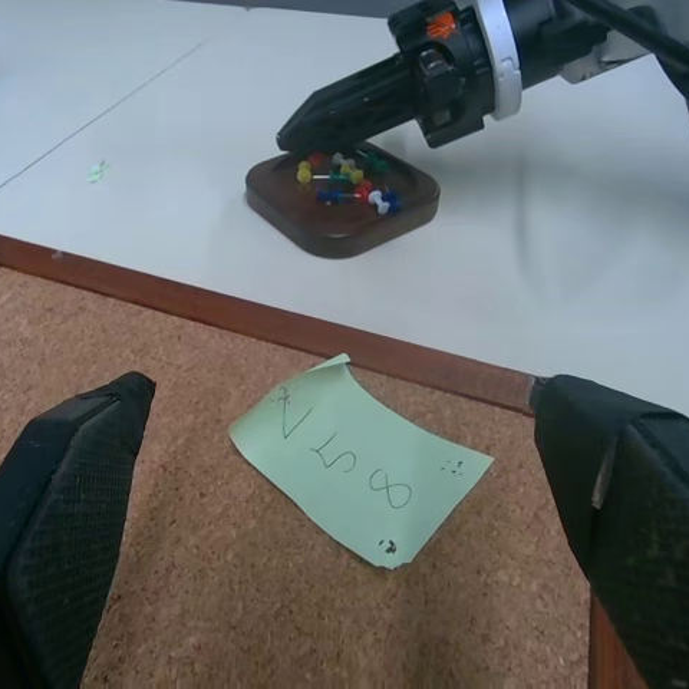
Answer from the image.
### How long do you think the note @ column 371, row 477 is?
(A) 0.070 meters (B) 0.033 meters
A

